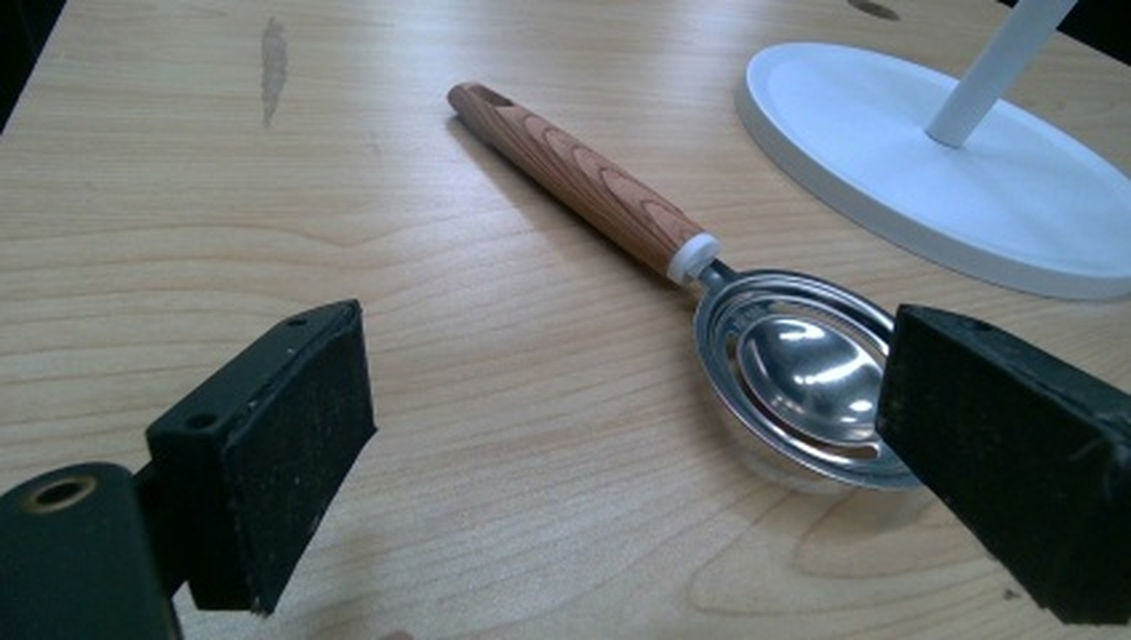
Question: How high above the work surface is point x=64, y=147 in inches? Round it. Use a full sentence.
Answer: Measured up from the work surface, point x=64, y=147 is at 0 inches.

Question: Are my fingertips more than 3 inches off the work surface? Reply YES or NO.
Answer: NO

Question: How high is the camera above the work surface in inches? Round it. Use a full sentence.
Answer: The lens's height over the work surface is 5 inches.

